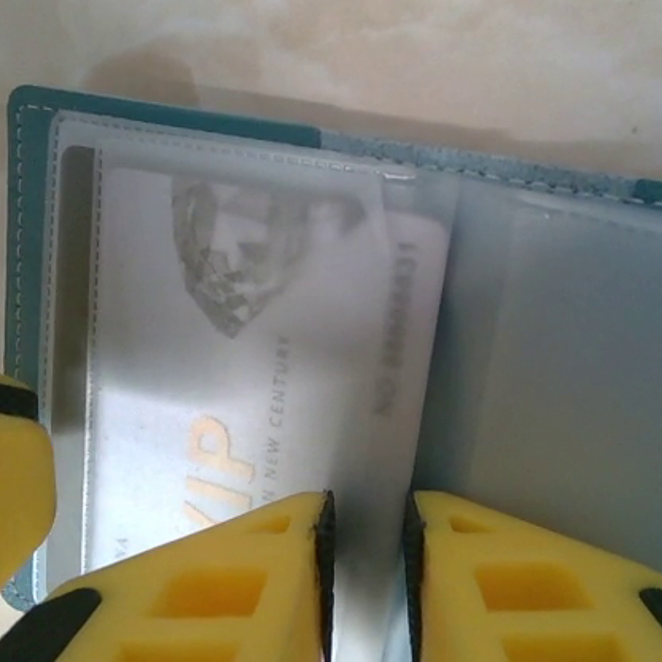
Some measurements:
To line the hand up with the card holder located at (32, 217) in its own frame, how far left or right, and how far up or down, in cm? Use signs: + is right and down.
(-5.9, -3.6)

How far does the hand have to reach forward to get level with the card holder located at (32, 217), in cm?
3.5

